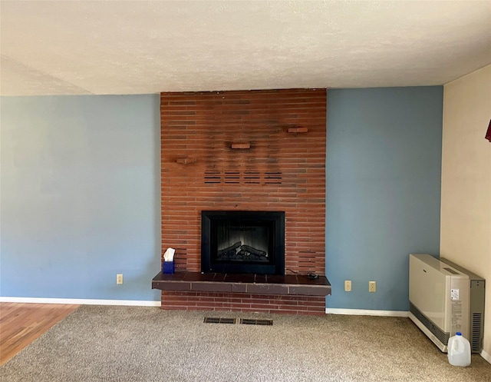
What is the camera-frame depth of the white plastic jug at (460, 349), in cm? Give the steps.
Edges: (459, 331), (459, 366)
True span parallel to the image plane ≈ 26.1 cm
Apparent span = 366 − 331 = 35 px
Focal length ≈ 320 px
Distance from the camera = focal length × true span ÷ apparent span = 320 × 26.1 ÷ 35 = 238.6 cm
